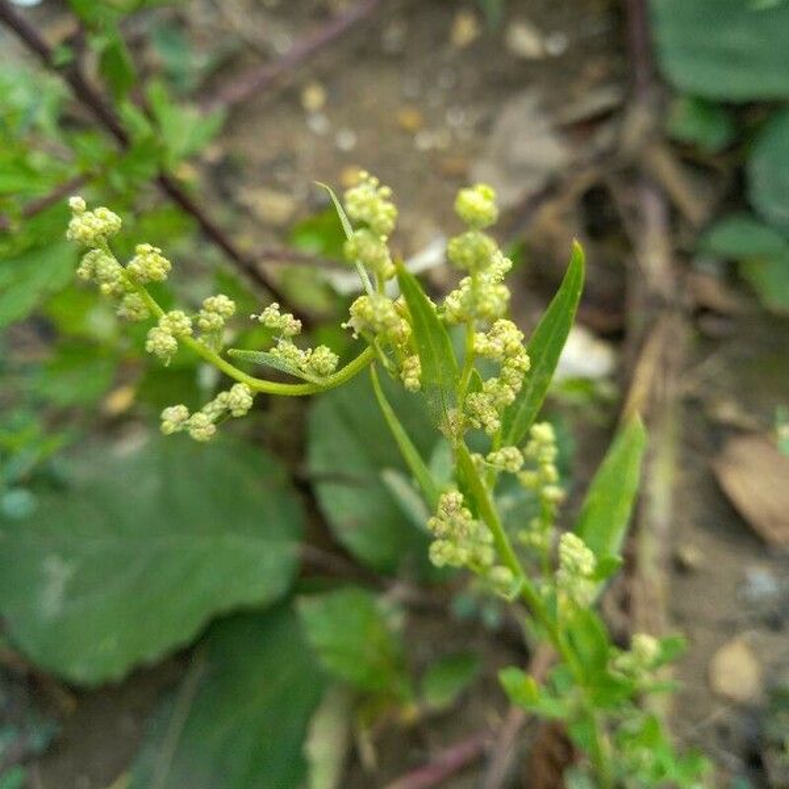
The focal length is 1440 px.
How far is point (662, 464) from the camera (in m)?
0.299
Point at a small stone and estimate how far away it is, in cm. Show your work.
Pixel: (735, 673)
Edges: (727, 643), (744, 702)
Size in the image = √((744 − 727)² + (702 − 643)²) = 61 px
Real size ≈ 1.2 cm
Distance = focal length × real size ÷ size in the image = 1440 × 1.2 ÷ 61 = 28.3 cm
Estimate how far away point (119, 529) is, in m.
0.306
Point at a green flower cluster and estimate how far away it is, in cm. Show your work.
Pixel: (542, 485)
Edges: (541, 552), (542, 422)
Size in the image = √((542 − 541)² + (552 − 422)²) = 130 px
Real size ≈ 1.9 cm
Distance = focal length × real size ÷ size in the image = 1440 × 1.9 ÷ 130 = 21.0 cm
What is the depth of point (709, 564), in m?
0.291
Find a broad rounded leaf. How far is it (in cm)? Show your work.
Pixel: (360, 472)
Edges: (353, 380), (384, 570)
Size in the image = √((384 − 353)² + (570 − 380)²) = 193 px
Real size ≈ 4.0 cm
Distance = focal length × real size ÷ size in the image = 1440 × 4.0 ÷ 193 = 29.8 cm
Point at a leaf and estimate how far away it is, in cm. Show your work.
Pixel: (546, 350)
Edges: (509, 445), (583, 250)
Size in the image = √((583 − 509)² + (445 − 250)²) = 209 px
Real size ≈ 2.9 cm
Distance = focal length × real size ÷ size in the image = 1440 × 2.9 ÷ 209 = 20.0 cm
